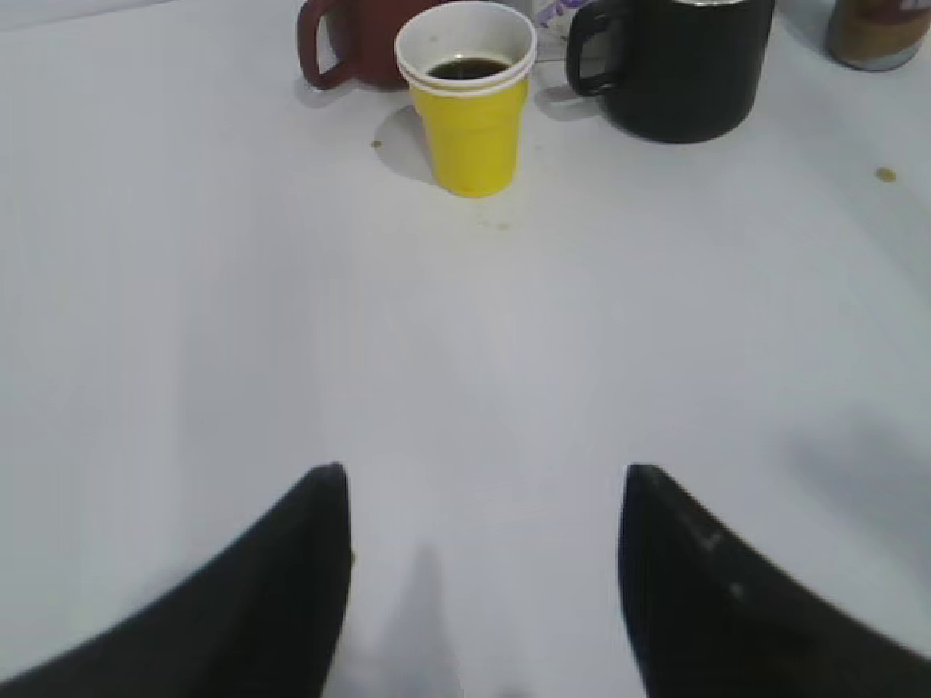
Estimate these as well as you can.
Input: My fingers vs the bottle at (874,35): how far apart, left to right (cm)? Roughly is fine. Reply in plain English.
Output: The lateral move that lines the hand up with the bottle at (874,35) is 24 cm right.
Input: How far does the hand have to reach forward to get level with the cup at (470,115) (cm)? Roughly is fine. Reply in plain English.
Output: The gripper's remaining advance to be level with the cup at (470,115) is 27 cm.
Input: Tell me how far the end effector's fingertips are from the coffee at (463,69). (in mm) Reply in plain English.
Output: Measured at the fingertips, my distance to the coffee at (463,69) is 323 mm.
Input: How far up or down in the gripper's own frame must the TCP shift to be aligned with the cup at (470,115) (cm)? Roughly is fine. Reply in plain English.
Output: For the arm to point straight at the cup at (470,115), its up/down shift in the end effector's frame is 5 cm up.
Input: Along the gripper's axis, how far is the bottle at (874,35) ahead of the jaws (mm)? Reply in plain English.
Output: Along where the gripper points, the separation between its tips and the bottle at (874,35) is 368 mm.
